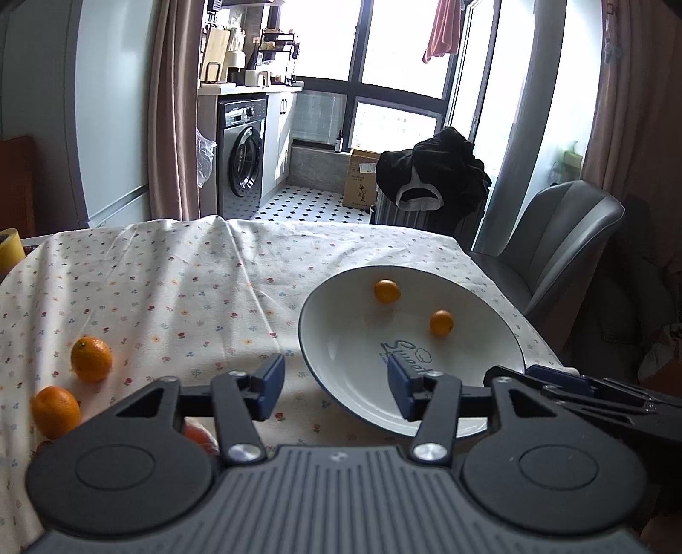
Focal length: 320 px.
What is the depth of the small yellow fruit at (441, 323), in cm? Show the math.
Real size ≈ 2.7 cm
Edge pixels: (441, 310), (441, 337)
Apparent size = 337 − 310 = 27 px
Depth = focal length × real size ÷ apparent size = 320 × 2.7 ÷ 27 = 32.0 cm
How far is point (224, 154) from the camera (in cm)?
147.2
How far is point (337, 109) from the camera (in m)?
2.468
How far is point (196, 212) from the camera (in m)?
1.244
